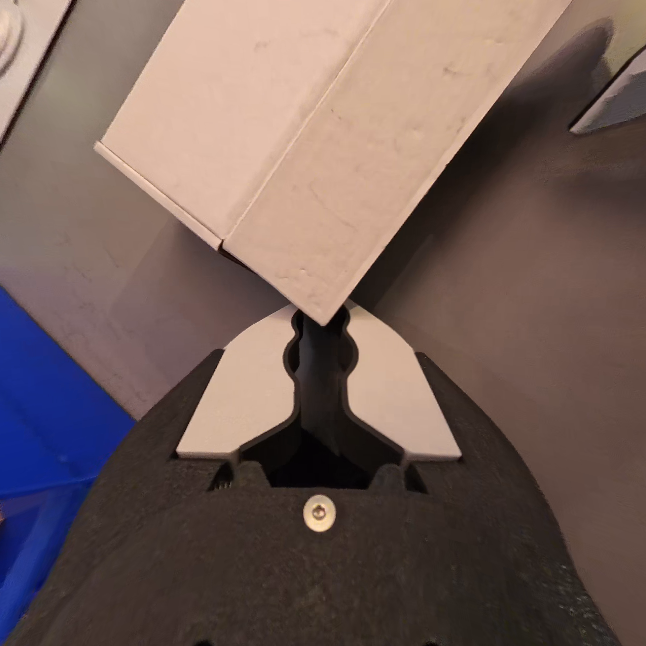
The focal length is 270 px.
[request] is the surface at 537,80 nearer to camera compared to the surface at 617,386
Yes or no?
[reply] no
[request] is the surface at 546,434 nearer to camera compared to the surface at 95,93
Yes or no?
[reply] yes
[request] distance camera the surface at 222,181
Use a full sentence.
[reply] The surface at 222,181 lies at roughly 11.2 centimetres from the camera.
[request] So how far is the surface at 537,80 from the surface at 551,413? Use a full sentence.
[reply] The segment joining the surface at 537,80 and the surface at 551,413 has a length of 15.4 centimetres.
